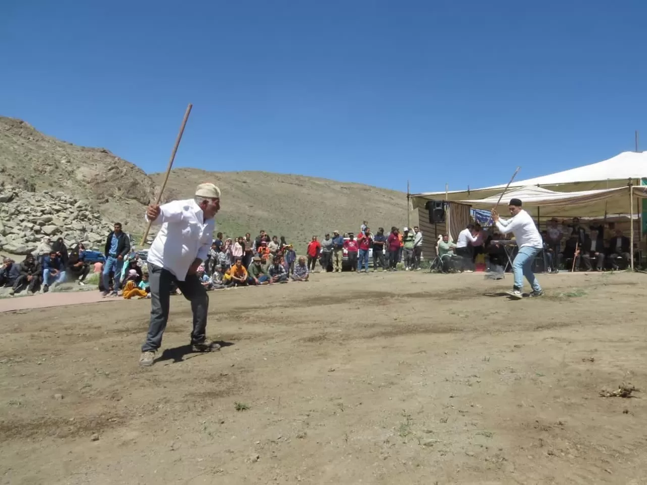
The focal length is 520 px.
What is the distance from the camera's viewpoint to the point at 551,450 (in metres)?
2.85

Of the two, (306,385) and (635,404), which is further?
(306,385)

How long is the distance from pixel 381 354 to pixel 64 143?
42.1m

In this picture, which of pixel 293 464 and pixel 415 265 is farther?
pixel 415 265

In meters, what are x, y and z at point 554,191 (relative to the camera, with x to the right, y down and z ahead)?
(7.59, -1.68, 17.19)

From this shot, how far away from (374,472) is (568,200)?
542 inches

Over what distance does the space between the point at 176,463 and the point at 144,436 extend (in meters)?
0.51

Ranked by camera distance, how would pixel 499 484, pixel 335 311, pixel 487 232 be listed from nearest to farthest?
1. pixel 499 484
2. pixel 335 311
3. pixel 487 232

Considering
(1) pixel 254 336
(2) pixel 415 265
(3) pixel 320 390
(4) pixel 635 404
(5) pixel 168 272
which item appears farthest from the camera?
(2) pixel 415 265

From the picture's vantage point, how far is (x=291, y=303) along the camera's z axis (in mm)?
9586

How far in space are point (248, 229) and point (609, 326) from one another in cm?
4345

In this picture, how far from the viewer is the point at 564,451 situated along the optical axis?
2.83m

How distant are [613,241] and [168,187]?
45803 mm

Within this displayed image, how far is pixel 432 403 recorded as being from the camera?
3.62 m

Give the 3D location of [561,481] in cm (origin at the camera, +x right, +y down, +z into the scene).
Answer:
(116, 116, 253)

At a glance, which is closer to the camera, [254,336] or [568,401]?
[568,401]

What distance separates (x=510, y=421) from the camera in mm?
3254

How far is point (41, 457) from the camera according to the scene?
312cm

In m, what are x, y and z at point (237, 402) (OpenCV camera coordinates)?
(-0.64, 1.19, 3.88)

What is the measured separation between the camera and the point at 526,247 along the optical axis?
8.70 m

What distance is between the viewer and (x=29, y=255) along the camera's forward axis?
13785 millimetres

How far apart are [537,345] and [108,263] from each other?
9993 millimetres

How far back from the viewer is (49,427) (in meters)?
3.58
